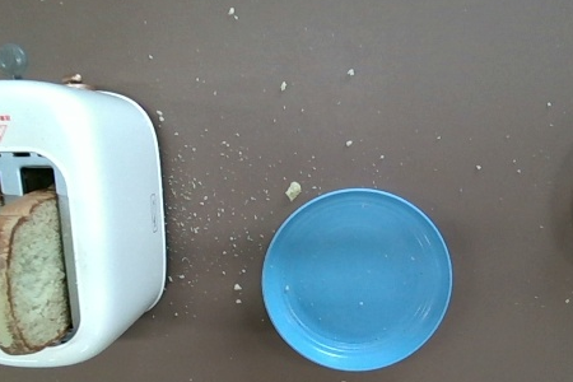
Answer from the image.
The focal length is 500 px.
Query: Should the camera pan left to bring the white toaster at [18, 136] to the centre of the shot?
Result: yes
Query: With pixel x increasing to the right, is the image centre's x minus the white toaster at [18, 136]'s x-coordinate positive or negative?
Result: positive
